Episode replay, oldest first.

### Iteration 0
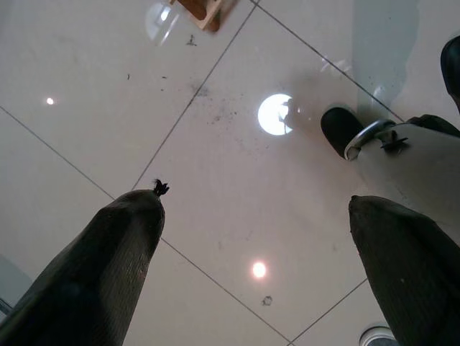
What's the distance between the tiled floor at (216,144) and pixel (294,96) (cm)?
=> 21.2

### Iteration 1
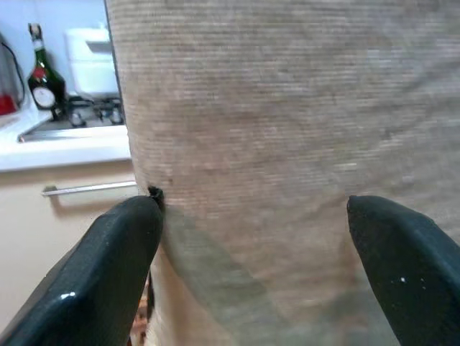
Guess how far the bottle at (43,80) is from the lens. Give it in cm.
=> 89.0
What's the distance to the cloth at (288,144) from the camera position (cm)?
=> 9.0
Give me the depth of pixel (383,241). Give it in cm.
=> 8.0
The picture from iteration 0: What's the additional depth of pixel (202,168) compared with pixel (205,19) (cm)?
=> 15.6
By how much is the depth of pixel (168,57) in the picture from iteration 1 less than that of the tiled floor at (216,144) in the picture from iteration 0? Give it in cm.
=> 62.4
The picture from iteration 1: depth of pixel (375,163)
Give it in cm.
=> 10.0
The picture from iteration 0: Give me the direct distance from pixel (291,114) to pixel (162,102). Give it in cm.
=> 31.2
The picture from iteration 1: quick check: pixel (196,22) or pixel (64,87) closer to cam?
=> pixel (196,22)
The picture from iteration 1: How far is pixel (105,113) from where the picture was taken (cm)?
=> 73.1
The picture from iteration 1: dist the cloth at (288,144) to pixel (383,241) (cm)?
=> 3.8
